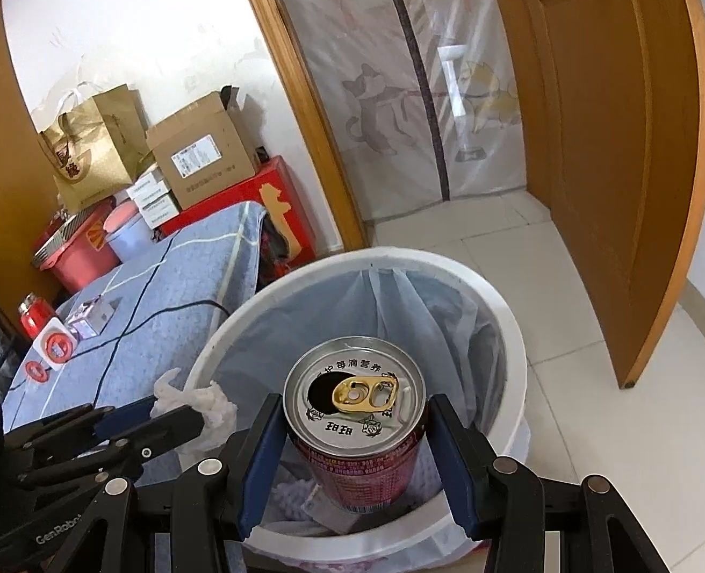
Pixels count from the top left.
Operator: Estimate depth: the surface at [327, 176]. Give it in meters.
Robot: 1.005 meters
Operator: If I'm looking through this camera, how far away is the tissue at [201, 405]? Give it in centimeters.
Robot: 15.5 centimeters
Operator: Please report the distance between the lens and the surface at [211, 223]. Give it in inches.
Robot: 19.8 inches
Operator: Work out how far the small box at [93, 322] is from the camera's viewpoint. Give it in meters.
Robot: 0.362 meters
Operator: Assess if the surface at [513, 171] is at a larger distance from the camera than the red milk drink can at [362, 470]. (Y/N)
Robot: Y
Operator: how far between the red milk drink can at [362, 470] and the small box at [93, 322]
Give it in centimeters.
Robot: 45.8 centimeters
